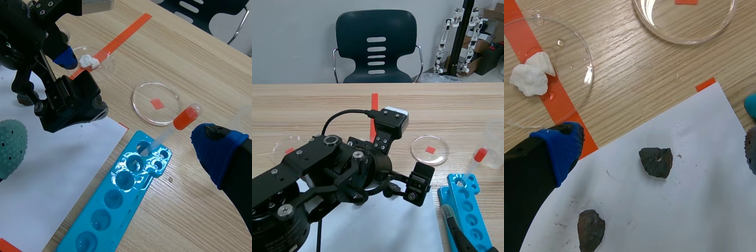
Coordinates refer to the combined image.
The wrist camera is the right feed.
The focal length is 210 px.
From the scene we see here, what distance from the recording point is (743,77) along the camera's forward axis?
0.580 feet

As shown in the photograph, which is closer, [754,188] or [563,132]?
[563,132]

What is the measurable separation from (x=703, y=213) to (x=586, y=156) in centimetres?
10.6

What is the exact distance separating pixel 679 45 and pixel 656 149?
3.62 inches

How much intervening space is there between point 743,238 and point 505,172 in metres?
0.18

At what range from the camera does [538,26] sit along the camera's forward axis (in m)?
0.17

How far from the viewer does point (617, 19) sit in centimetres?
17.6

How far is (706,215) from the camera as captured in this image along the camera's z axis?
0.16m

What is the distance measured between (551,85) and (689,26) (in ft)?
0.41

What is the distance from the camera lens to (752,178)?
16.8cm

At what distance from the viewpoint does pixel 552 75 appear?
0.535ft

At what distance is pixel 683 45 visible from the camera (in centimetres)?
17.6

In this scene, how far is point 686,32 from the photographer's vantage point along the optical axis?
0.18 meters

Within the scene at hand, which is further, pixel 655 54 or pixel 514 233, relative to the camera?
pixel 655 54

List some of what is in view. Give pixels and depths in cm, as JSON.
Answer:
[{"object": "white paper sheet", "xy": [724, 210], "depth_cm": 16.5}]

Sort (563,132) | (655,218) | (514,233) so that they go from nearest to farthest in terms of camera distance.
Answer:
(514,233), (563,132), (655,218)

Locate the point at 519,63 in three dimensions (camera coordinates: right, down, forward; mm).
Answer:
(-87, -49, 168)

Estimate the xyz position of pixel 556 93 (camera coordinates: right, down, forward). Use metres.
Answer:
(-0.058, -0.026, 0.167)
